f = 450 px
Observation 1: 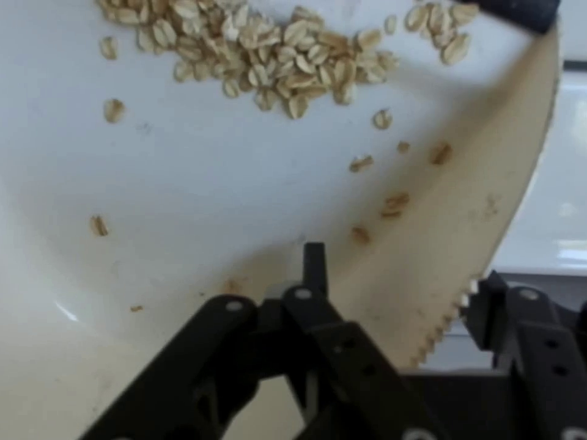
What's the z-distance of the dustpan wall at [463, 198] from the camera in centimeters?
14.9 cm

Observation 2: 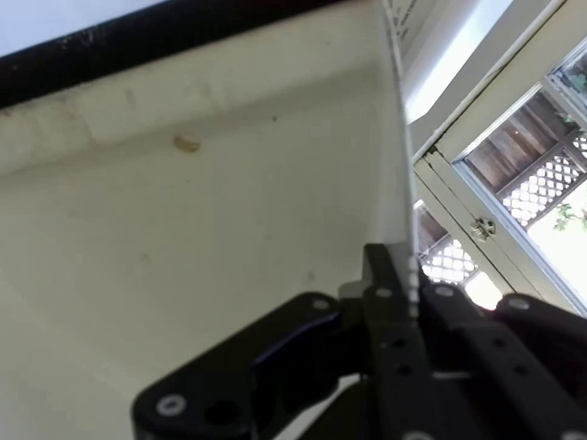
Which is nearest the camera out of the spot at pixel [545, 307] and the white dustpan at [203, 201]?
The spot at pixel [545, 307]

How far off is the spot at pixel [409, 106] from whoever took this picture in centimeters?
45.2 cm

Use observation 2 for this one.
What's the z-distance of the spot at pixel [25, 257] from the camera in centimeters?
21.9 cm

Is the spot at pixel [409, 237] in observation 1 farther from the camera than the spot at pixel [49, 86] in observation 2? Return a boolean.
False

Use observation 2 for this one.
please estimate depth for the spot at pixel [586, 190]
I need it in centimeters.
356.1 cm

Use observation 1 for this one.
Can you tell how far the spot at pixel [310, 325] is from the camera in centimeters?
10.6 cm

